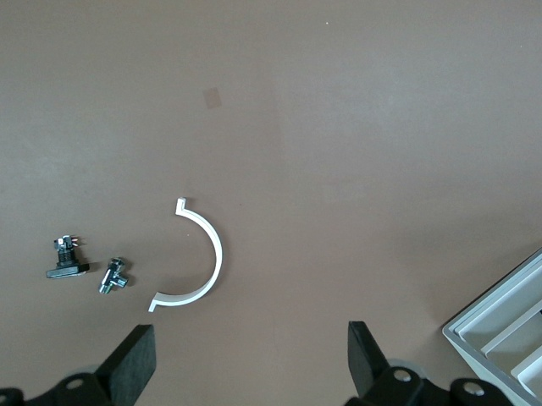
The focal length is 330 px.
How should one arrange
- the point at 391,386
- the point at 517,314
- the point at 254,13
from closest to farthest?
the point at 391,386, the point at 254,13, the point at 517,314

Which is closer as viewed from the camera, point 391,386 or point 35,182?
point 391,386

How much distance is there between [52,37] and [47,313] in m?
0.440

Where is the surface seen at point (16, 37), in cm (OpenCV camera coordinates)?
(-38.6, -25.4, 49.1)

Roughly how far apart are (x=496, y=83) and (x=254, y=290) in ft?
1.740

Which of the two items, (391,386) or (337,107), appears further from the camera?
(337,107)

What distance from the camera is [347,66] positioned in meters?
0.521

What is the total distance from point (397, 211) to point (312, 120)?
0.685 ft

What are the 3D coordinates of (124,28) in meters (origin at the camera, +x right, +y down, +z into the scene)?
(-0.228, -0.273, 0.496)

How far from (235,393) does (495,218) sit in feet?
1.811

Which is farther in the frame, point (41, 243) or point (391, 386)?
point (41, 243)

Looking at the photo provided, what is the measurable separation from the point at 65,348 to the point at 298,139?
1.732ft

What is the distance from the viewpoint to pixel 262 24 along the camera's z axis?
0.506 m

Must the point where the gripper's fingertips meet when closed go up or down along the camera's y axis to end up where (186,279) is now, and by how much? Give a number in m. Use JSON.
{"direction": "down", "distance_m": 0.060}

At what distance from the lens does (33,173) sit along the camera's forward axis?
0.516 m

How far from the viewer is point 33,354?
55.1cm

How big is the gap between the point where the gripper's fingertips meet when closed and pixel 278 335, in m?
0.439

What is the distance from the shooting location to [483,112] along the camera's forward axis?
54.1 cm

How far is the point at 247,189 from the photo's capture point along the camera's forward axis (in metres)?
0.537

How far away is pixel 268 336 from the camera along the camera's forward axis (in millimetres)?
571

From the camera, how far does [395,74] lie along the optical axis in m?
0.526

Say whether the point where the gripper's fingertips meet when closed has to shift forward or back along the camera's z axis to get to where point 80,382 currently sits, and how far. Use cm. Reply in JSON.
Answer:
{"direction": "back", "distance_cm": 6.0}

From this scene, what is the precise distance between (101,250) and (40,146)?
0.618ft

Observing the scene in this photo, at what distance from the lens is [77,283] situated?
542mm

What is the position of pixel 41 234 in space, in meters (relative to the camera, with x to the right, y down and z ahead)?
(-0.378, 0.046, 0.528)

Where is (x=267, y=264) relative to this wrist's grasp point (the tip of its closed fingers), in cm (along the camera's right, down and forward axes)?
(-0.1, 3.5, 39.0)

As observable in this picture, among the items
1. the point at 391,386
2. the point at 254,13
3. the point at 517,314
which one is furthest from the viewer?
the point at 517,314
